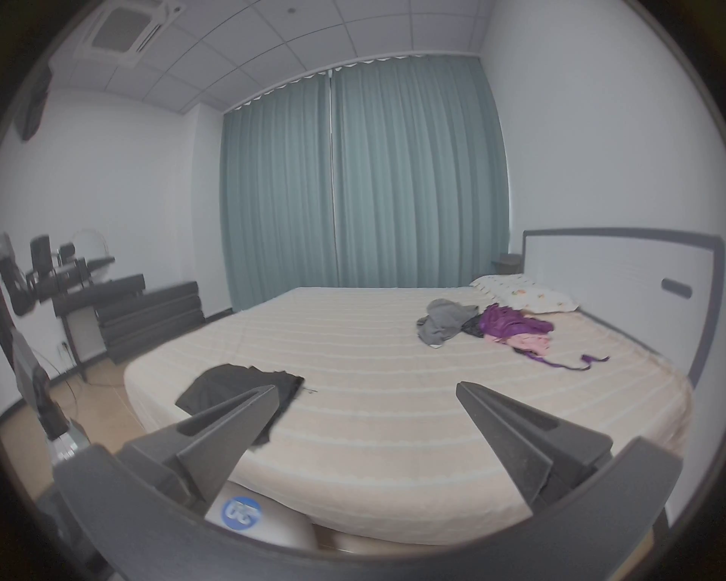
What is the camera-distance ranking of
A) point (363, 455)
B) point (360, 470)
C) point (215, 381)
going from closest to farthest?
point (360, 470), point (363, 455), point (215, 381)

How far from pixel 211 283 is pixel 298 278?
120.0 cm

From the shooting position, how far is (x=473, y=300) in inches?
43.04

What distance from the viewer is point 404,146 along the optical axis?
1.549 meters

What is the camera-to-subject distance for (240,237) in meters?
2.140

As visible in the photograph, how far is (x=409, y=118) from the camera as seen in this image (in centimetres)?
146.5

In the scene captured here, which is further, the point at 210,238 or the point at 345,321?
the point at 210,238

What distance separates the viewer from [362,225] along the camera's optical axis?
180.7 centimetres

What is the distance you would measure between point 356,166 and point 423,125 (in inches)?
29.76

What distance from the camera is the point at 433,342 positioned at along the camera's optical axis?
0.636 metres

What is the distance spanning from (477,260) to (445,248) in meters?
0.338

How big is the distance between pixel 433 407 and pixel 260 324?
0.847 m

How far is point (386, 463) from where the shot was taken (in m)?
0.266

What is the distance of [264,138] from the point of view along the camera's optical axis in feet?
5.905

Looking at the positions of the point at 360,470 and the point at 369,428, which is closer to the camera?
the point at 360,470

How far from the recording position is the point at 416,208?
5.470 feet

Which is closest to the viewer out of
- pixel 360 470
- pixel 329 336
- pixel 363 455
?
pixel 360 470

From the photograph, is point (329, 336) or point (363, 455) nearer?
point (363, 455)

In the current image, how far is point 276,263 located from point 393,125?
6.176 ft

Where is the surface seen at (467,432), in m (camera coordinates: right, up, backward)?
(0.205, -0.275, -0.303)

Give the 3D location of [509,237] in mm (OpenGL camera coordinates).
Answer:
(1381, 499, -1545)

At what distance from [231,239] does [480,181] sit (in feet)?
9.347

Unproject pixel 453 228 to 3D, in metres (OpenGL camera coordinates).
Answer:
(0.831, 0.565, -1.642)
